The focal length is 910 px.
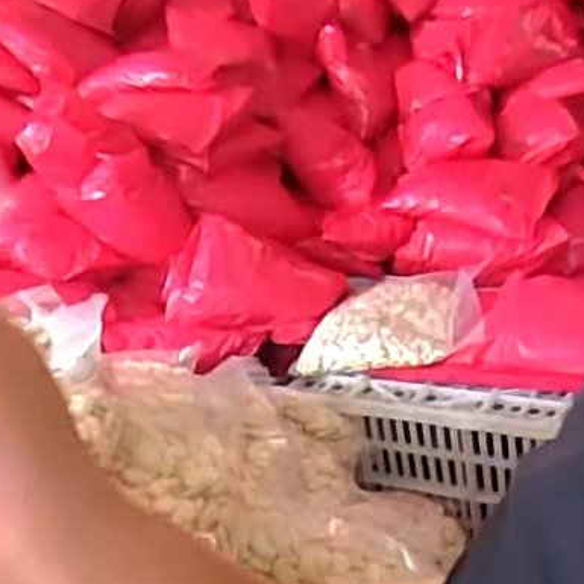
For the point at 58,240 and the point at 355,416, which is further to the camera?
the point at 58,240

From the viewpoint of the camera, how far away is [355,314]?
114.1 centimetres

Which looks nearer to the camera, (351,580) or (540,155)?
(351,580)

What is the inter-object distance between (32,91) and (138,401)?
902 mm

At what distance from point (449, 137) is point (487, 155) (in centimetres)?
6.3

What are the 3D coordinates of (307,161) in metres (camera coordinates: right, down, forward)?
(0.025, -0.198, 1.399)

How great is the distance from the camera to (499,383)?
3.263ft

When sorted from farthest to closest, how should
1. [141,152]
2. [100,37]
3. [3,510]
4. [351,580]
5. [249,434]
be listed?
[100,37] > [141,152] > [249,434] > [351,580] > [3,510]

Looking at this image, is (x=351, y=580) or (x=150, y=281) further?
(x=150, y=281)

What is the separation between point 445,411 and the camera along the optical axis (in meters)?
0.98

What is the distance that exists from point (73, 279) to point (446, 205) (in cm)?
52.1

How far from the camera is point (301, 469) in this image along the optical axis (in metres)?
0.82

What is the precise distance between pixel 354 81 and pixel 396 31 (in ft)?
0.60

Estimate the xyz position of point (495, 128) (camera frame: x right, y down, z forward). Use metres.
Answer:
(0.297, -0.239, 1.312)

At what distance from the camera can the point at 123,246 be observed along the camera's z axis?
4.140ft

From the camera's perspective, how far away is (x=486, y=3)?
1565 mm

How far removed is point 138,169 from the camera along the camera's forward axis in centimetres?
123.2

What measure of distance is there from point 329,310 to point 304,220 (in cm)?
21.9

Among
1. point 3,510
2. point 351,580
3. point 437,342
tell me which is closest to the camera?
point 3,510

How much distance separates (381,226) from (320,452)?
0.60 meters

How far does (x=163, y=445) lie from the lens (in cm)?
61.1

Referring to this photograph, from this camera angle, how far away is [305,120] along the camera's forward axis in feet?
4.43

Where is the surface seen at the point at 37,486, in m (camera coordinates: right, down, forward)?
(-0.065, 0.050, 0.242)
